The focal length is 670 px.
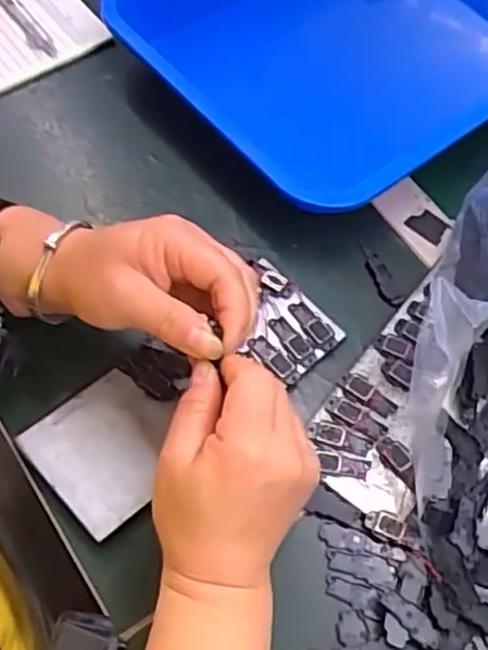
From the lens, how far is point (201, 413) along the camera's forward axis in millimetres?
328

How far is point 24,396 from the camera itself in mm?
413

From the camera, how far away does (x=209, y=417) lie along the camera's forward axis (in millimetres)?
327

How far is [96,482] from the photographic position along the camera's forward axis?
1.260 ft

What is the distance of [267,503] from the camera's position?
12.06 inches

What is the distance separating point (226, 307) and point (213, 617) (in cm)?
14.6

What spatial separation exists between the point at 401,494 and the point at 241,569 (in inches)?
4.88

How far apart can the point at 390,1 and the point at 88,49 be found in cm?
28.2

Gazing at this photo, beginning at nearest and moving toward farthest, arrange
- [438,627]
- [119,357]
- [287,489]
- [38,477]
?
[287,489]
[438,627]
[38,477]
[119,357]

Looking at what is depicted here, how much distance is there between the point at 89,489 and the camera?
0.381m

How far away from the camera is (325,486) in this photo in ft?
1.282

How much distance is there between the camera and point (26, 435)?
0.395m

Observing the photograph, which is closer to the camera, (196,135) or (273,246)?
(273,246)

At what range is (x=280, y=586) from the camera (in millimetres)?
372

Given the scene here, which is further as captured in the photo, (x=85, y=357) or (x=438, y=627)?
(x=85, y=357)

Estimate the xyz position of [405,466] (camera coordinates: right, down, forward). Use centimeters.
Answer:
(9.6, 8.4, 39.3)

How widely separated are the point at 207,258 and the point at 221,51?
39.1 centimetres

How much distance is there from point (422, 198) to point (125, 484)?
300 millimetres

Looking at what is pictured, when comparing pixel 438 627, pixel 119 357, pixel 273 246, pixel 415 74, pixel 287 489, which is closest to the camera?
pixel 287 489

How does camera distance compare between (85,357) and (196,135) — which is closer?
(85,357)

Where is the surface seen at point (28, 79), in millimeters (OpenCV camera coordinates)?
(-169, -192, 553)

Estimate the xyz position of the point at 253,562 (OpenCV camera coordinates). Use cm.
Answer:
(0.5, 11.1, 30.9)

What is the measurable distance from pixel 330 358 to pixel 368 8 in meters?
0.383
